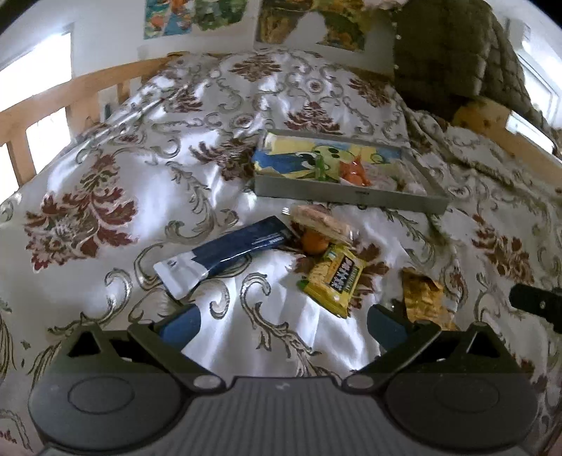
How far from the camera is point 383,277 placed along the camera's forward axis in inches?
12.42

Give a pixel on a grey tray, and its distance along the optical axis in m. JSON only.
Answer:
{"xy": [351, 198], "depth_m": 0.406}

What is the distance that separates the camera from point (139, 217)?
0.278 metres

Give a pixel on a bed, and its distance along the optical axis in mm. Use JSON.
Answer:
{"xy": [245, 105], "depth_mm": 627}

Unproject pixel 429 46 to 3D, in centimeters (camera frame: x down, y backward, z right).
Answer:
(-74.5, -65.5, 54.8)

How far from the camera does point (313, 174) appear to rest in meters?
0.480

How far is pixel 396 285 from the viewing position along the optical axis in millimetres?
308

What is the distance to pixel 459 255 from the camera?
0.322 meters

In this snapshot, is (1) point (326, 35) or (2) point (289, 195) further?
(1) point (326, 35)

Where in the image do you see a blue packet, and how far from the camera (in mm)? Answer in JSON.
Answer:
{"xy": [224, 253], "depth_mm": 259}

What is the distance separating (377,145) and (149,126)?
52.2 cm

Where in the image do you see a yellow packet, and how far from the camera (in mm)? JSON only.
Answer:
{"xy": [334, 276], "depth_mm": 280}

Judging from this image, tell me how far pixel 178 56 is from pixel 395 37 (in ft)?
3.051

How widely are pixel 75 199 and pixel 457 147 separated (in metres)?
0.883

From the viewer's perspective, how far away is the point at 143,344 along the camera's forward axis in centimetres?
7.2

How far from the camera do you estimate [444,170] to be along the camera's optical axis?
54.0 cm

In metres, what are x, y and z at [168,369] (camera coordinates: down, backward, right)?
(0.036, -0.062, -0.033)

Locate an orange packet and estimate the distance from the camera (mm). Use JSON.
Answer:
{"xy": [357, 172], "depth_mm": 450}

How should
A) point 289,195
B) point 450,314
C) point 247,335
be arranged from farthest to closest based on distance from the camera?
point 289,195 → point 450,314 → point 247,335

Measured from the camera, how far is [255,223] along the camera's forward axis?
31.3 centimetres

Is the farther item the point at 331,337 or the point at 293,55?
the point at 293,55

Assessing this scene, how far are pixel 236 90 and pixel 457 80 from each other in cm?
73.7
